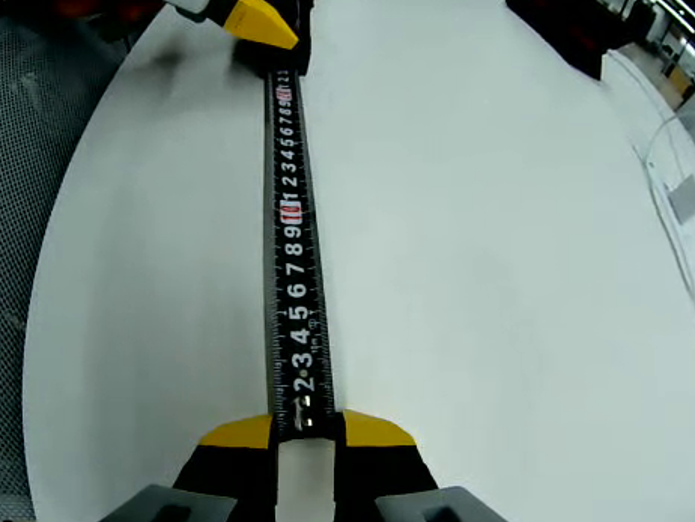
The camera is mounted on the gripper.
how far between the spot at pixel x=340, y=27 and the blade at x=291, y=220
23.9 centimeters
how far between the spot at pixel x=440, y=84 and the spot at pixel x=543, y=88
14.5 centimeters
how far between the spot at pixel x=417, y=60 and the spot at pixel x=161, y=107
21.9 centimeters
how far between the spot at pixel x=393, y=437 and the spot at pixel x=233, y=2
24.2 centimeters
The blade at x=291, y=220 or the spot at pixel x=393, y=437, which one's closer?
the spot at pixel x=393, y=437
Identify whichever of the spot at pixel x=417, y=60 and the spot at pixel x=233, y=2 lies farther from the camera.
the spot at pixel x=417, y=60
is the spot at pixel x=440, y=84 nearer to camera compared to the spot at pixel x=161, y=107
no
